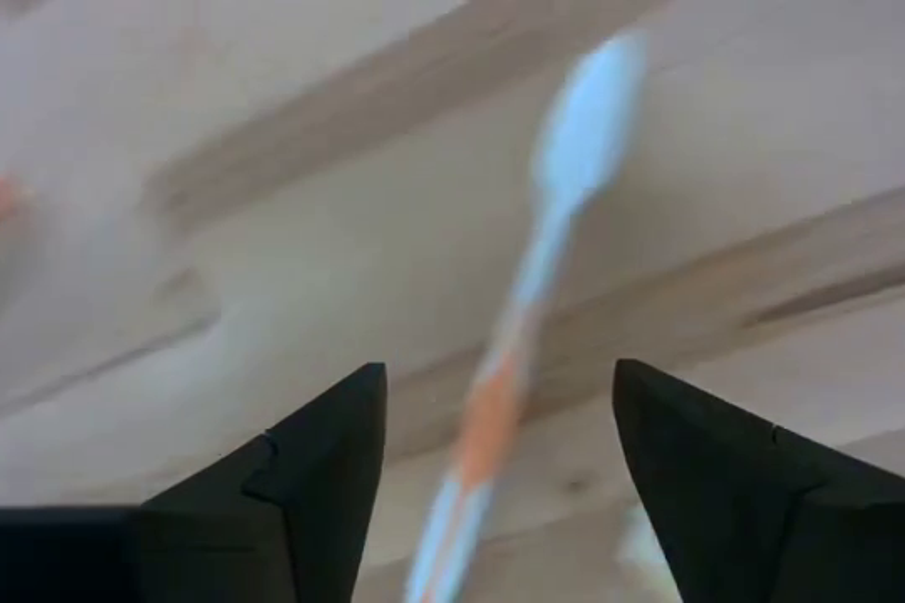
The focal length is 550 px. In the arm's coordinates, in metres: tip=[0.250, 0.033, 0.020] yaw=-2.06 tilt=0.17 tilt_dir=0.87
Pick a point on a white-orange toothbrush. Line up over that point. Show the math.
White-orange toothbrush: pixel (505, 362)
Going straight down, the gripper lands at: (522, 331)
Error right in the picture ≈ -0.004 m
Error up in the picture ≈ -0.009 m
Picture right, in the arm's axes = (cos(yaw), sin(yaw)) = (cos(-2.06), sin(-2.06)) = (-0.470, -0.883)
Picture up, in the arm's axes = (-sin(yaw), cos(yaw)) = (0.883, -0.470)
Move = error right × picture right + error up × picture up = -0.004 × (-0.470, -0.883) + (-0.009) × (0.883, -0.470) = (-0.006, 0.008) m
Goal = tip + move = (0.250, 0.033) + (-0.006, 0.008) = (0.244, 0.041) m
Distance to move = √((-0.006)² + 0.008²) = 0.010 m
Already lined up (within 0.02 m)? 0.010 < 0.02, so yes
